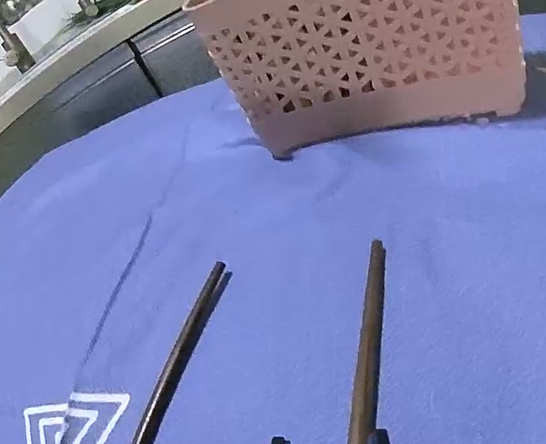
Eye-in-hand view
**Question:** How much distance separates the camera from the pink lattice basket at 368,34 (mm)? Digits only.
**Answer:** 219

**Question:** Depth to the spot at pixel 357,107, please. Answer in mm. Digits only.
**Answer:** 245

**Question:** So how far away from us is the spot at pixel 134,211 in this picture (mm)? Digits only.
**Answer:** 307

**Question:** What's the distance from my viewpoint to the spot at pixel 228,25 (mm)? Digits only.
**Answer:** 225

**Question:** depth from camera for the spot at pixel 264,258
Answer in mm. Digits only.
**Answer:** 213

**Question:** How far does the camera sit from the spot at pixel 262,51 (mm)? Digits only.
**Answer:** 233

